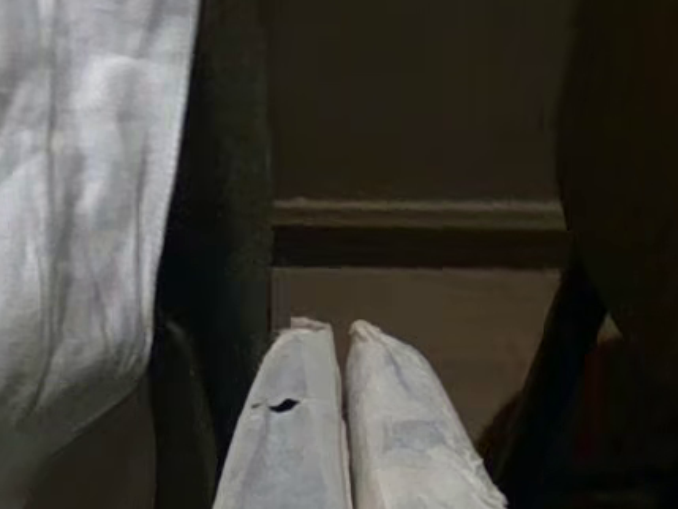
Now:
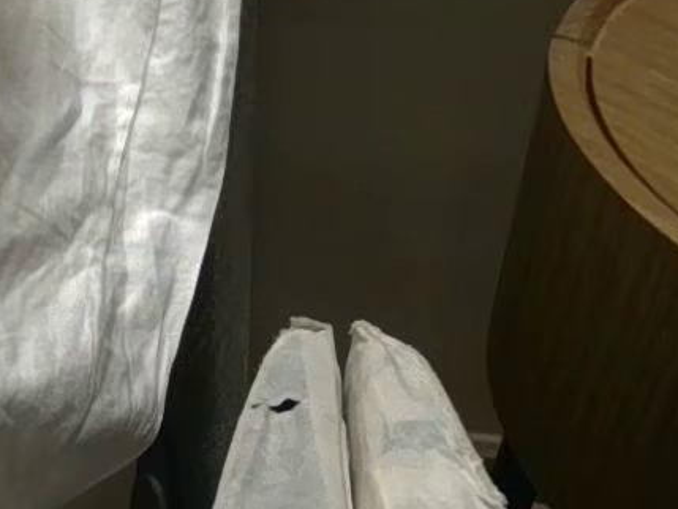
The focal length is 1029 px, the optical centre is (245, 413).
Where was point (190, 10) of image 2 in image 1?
out of view
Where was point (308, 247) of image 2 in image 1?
[330, 7]
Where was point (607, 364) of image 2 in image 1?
out of view
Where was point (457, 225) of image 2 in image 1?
out of view
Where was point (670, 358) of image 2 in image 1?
out of view
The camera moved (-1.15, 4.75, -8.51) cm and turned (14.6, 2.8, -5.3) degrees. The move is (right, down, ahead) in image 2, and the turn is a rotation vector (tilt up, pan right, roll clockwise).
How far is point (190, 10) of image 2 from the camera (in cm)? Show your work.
In image 1: out of view, so can't triangulate
Estimated depth ≈ 38.4 cm
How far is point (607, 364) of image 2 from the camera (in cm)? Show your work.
In image 1: out of view, so can't triangulate
Estimated depth ≈ 39.9 cm
